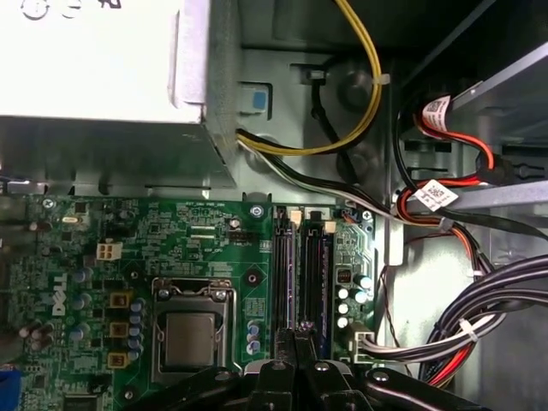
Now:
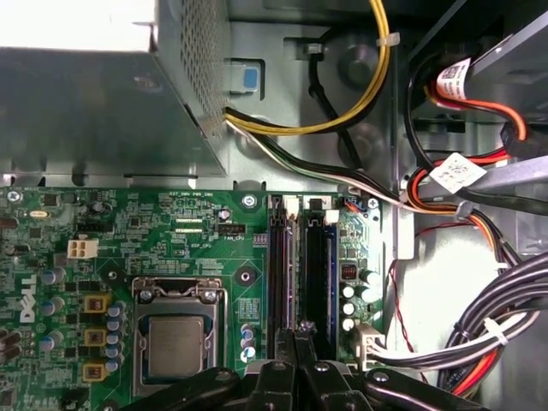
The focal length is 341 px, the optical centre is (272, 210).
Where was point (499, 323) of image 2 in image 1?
[472, 323]
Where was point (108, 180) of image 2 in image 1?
[130, 189]
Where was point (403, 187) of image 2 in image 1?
[394, 201]
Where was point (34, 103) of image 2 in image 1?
[99, 144]
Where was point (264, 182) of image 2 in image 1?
[270, 194]
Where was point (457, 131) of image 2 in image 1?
[444, 151]
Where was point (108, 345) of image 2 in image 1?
[130, 336]
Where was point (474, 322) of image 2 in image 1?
[451, 322]
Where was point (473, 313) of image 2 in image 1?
[451, 314]
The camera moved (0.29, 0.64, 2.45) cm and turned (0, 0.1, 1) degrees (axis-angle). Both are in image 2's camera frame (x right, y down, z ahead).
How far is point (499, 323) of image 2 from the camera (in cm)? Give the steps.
In image 1: (472, 323)
Lens distortion: small
With the camera's turn undone = (472, 323) rotated by (0, -0.1, -1) degrees = (473, 319)
Shift in x = 473 - 499 = -26 px
Pixels from centre = 473 - 272 = 201 px
Depth = (focal length * move right - pixels from centre * move ahead) / shift = (341 * 0.29 - 201 * 2.45) / (-26) = (98.89 - 492.45) / (-26) = -393.56 / (-26) = 15.1 cm
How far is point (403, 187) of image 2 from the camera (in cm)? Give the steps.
In image 1: (394, 201)
Lens distortion: small
With the camera's turn undone = (394, 201) rotated by (0, -0.1, -1) degrees = (393, 199)
Shift in y = 199 - 187 = 12 px
Pixels from centre = 199 - 210 = -11 px
Depth = (focal length * move down - pixels from centre * move ahead) / shift = (341 * 0.64 - (-11) * 2.45) / 12 = (218.24 - (-26.95)) / 12 = 245.19 / 12 = 20.4 cm
